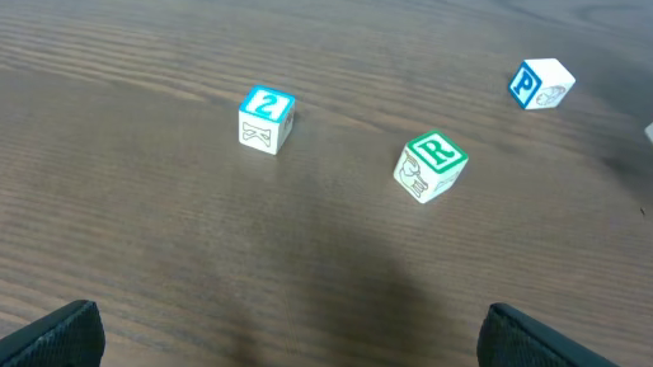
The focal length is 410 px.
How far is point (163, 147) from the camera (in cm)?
27.9
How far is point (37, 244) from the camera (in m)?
0.23
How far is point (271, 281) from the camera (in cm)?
22.6
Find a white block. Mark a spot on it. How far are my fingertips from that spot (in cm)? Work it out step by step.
Where the fingertips would meet: pixel (284, 325), depth ≈ 9.5 cm
White block: pixel (268, 107), depth ≈ 26.5 cm
Forward = object depth − fingertip depth = 26.5 − 9.5 = 17.0 cm
Right of the fingertips ≈ -1.2 cm
Down from the fingertips ≈ -8.0 cm
Straight-line distance = √(forward² + right² + down²) = √(17.0² + (-1.2)² + (-8.0)²) = 18.8 cm
